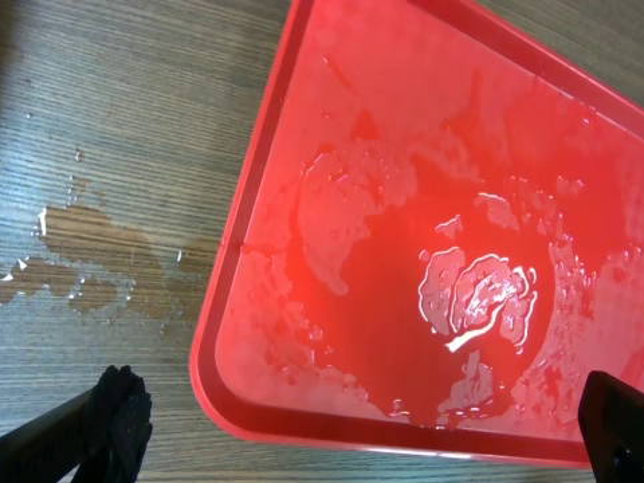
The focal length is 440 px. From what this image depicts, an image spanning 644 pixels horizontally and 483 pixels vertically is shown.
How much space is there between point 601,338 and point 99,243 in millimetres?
378

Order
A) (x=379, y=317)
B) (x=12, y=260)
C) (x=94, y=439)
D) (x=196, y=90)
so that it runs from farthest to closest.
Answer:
1. (x=379, y=317)
2. (x=196, y=90)
3. (x=12, y=260)
4. (x=94, y=439)

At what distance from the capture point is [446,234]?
0.971 ft

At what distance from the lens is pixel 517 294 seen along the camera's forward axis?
317mm

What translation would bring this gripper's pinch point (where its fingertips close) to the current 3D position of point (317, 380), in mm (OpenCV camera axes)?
(-11, 51, 175)

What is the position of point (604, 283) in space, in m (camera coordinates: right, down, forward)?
(0.240, 0.036, 0.347)

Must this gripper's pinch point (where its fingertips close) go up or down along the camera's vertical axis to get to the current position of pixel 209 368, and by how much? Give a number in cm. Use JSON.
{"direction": "down", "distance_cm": 3.6}

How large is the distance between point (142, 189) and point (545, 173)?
0.281 metres

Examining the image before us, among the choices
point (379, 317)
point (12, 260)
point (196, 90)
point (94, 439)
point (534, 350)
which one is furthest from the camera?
point (534, 350)

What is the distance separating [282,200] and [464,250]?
134 millimetres

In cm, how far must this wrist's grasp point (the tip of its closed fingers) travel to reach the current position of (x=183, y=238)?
17.6

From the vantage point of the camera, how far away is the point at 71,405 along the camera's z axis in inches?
3.14

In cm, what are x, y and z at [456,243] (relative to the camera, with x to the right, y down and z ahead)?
(9.5, 0.1, 29.9)

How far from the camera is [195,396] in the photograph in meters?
0.249

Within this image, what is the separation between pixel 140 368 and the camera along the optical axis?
240 millimetres

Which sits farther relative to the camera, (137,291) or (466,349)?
(466,349)

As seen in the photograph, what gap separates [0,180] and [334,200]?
0.167 meters

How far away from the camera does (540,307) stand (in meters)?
0.325

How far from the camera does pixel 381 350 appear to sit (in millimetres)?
283

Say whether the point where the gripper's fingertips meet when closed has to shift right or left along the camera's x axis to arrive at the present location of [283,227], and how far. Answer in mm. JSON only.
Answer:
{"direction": "left", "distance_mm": 30}

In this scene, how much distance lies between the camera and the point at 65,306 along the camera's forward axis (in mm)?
229

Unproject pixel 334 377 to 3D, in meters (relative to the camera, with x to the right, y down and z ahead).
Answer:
(0.009, 0.085, 0.273)

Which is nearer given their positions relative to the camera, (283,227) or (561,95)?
(283,227)

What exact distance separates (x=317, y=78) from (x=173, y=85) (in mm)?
81

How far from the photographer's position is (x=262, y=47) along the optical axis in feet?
0.843

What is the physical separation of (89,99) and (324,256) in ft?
0.487

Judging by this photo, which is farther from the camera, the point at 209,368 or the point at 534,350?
the point at 534,350
